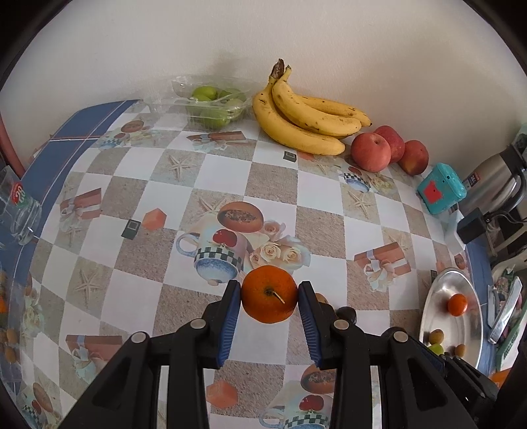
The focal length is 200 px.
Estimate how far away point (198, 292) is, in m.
0.190
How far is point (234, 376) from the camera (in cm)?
15.6
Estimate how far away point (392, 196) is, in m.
0.308
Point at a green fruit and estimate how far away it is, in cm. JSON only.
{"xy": [209, 91], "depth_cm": 31.6}
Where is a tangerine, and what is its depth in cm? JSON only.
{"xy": [269, 292], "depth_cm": 11.6}
